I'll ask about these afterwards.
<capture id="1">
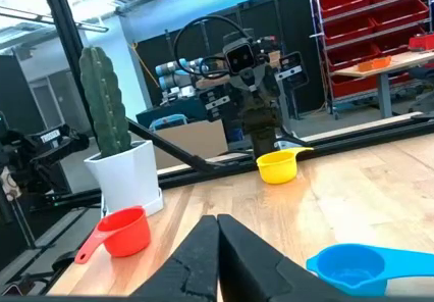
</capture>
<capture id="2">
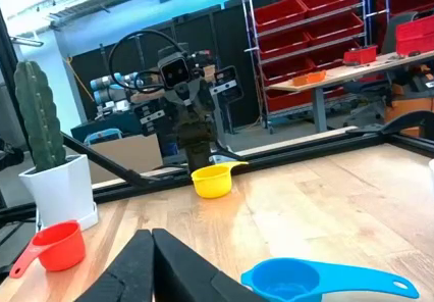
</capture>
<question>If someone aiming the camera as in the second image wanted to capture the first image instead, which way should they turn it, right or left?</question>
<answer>Left.</answer>
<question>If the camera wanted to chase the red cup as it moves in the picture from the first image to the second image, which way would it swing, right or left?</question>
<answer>Left.</answer>
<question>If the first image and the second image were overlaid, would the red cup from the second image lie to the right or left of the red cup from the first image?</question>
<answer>Left.</answer>
